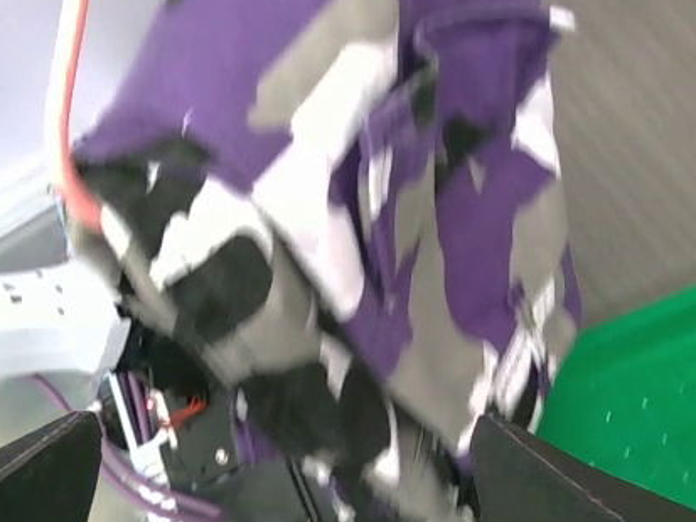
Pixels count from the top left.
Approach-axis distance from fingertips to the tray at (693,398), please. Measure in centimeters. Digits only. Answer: 18.1
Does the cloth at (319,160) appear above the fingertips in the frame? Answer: Yes.
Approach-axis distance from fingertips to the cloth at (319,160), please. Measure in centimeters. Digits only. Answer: 6.0
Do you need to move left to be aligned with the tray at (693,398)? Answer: No.
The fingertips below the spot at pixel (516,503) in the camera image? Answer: No.
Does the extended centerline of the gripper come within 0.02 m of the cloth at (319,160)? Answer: No.
